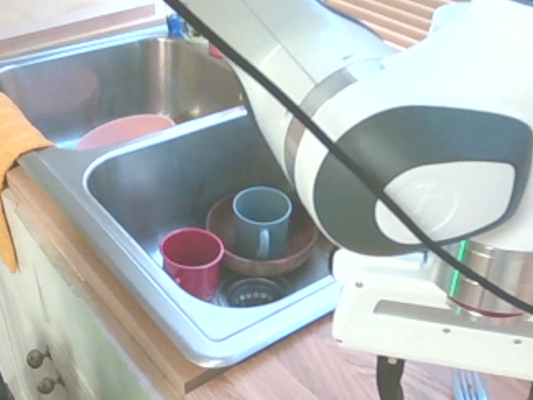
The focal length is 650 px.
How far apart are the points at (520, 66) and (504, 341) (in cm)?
20.0
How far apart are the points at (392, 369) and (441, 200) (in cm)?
20.8
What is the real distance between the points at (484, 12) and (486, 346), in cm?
22.4
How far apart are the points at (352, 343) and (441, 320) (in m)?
0.066
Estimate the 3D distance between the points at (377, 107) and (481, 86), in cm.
5.1
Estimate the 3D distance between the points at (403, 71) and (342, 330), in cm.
21.2
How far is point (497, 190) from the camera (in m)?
0.311
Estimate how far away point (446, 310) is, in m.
0.428
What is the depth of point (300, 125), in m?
0.335
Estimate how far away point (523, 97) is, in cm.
30.7
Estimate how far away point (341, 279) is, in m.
0.446
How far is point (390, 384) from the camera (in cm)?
48.6
